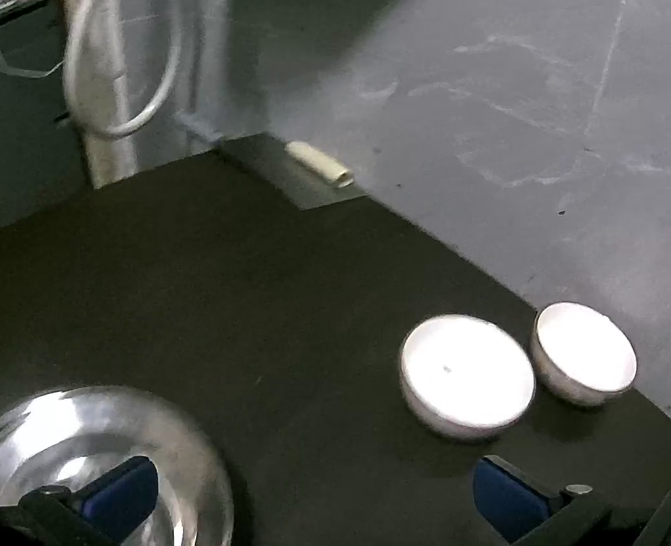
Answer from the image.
| the surface at (105, 329) distance from the surface at (297, 323) | 14.5 centimeters |
| the surface at (434, 311) distance from the surface at (247, 302) | 14.7 centimeters |
| the surface at (636, 383) distance from the surface at (311, 467) | 27.8 centimeters |
| the surface at (434, 311) depth (from camera) | 38.3 centimeters |
| closest to lens, the surface at (636, 383) or the surface at (311, 467) | The surface at (311, 467) |
| the surface at (105, 329) z-depth | 33.4 centimeters |
| the surface at (297, 323) range from camera | 35.8 centimeters |
